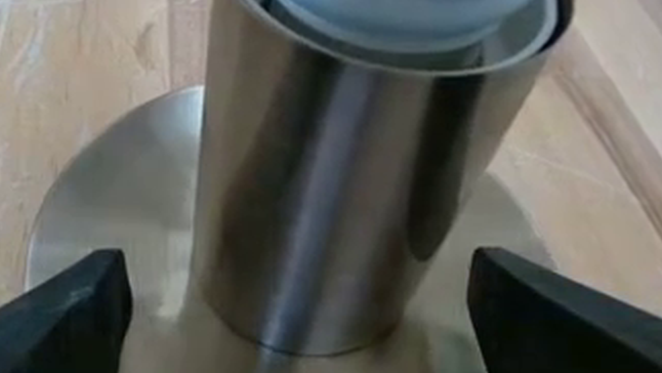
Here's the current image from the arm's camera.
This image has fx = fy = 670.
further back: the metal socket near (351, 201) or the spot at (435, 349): The spot at (435, 349)
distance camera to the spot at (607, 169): 7.7 inches
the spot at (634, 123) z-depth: 8.3 inches
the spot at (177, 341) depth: 4.6 inches
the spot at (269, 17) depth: 3.0 inches
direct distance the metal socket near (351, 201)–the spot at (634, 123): 5.8 inches
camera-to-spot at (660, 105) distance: 8.7 inches
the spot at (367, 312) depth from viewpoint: 4.6 inches
